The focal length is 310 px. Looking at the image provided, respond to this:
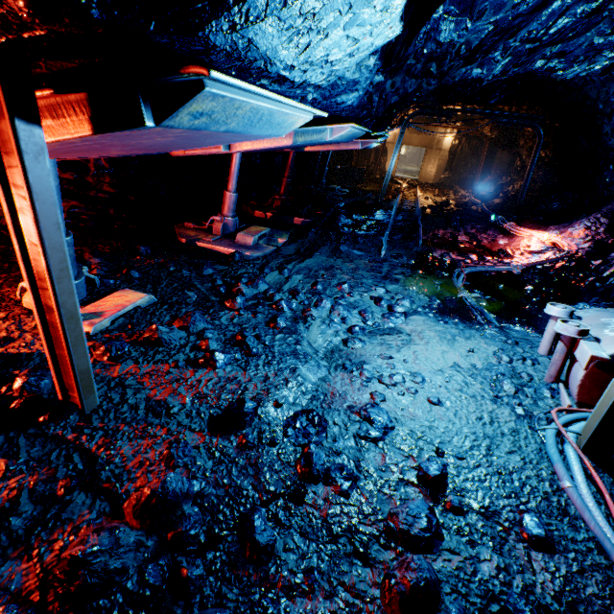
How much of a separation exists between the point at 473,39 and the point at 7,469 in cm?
691

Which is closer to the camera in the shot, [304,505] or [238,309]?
[304,505]

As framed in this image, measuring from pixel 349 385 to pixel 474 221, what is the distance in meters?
8.95

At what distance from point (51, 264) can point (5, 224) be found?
429cm

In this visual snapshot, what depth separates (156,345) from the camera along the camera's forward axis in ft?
9.34

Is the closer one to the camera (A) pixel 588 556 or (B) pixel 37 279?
(B) pixel 37 279

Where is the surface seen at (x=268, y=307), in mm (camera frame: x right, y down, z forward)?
(-511, 6, 4035)

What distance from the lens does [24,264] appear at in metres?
1.61

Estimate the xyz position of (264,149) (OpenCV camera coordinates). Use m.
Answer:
(-0.65, -2.41, 4.68)

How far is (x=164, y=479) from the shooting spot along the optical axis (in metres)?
1.75

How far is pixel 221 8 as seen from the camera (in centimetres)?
114

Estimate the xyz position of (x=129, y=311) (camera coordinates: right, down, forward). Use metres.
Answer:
(-1.90, 0.05, 3.27)

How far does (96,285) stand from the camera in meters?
3.56

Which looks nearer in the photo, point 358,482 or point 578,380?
point 358,482

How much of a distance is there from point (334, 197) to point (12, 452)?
35.9 ft

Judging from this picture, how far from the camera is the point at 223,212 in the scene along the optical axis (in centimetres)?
591

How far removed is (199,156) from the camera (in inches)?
327

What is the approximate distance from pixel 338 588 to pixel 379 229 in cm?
818

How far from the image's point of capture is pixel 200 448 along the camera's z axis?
6.86 feet

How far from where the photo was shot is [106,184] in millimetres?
5648

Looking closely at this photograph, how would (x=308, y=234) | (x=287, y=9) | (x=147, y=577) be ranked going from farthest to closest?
1. (x=308, y=234)
2. (x=147, y=577)
3. (x=287, y=9)

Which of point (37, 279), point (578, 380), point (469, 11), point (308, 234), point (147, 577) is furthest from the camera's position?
point (308, 234)

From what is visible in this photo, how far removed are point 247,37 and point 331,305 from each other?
320cm
